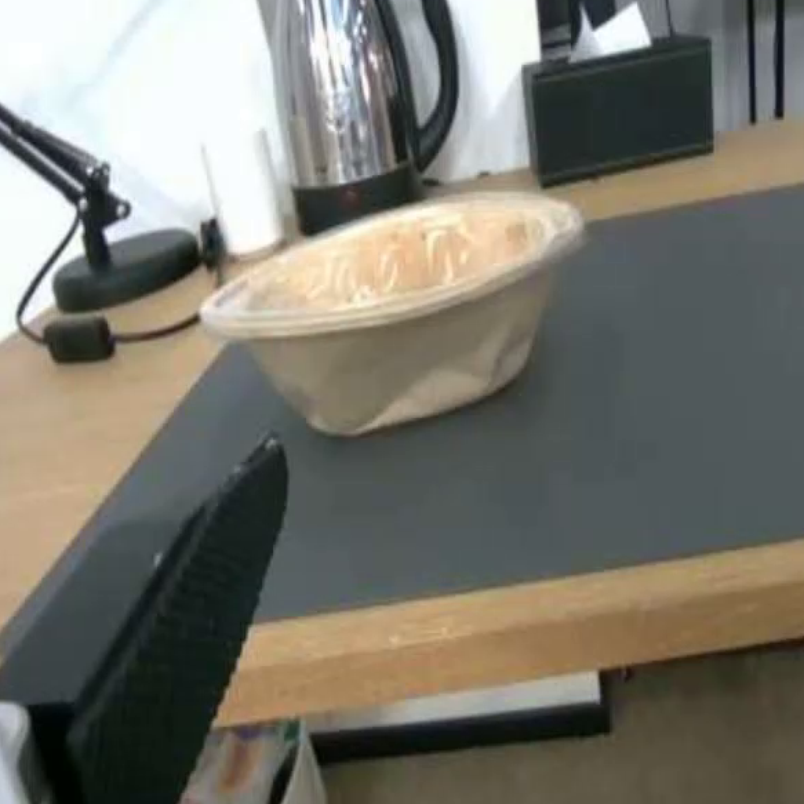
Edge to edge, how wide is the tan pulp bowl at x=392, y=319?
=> ~153 mm
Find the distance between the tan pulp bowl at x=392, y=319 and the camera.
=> ~301 mm
